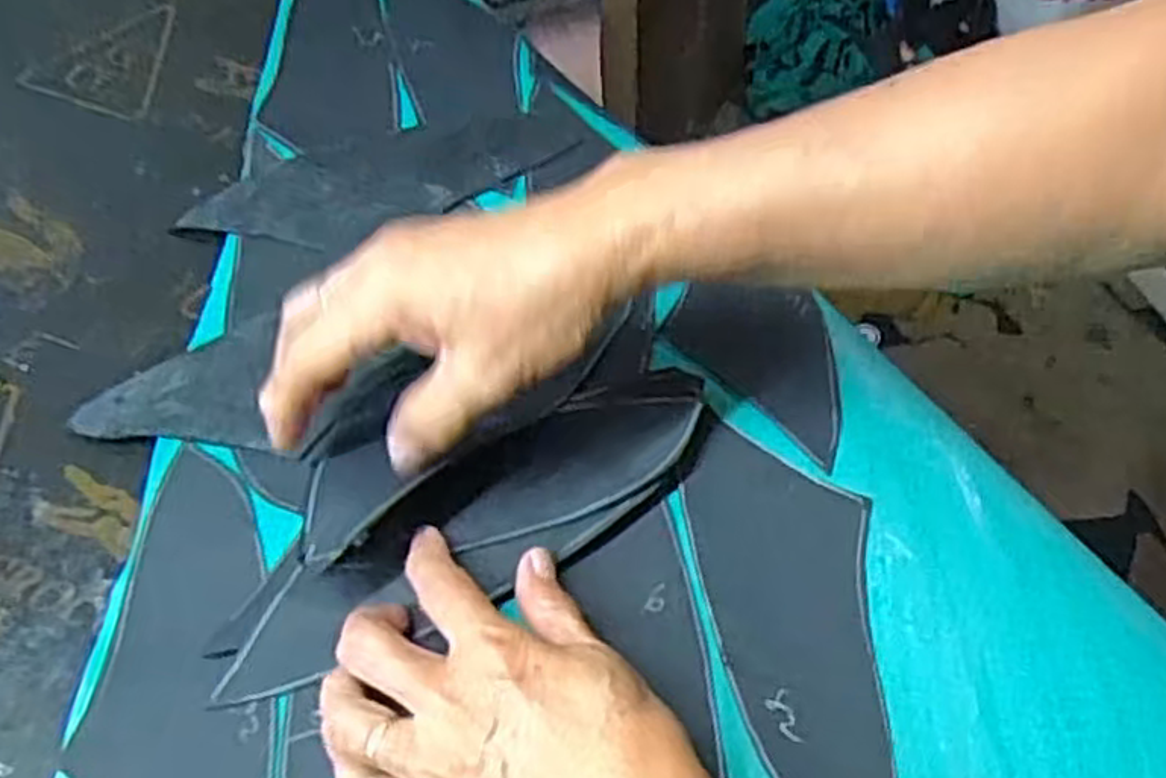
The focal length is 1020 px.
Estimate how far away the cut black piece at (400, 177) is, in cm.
51.2
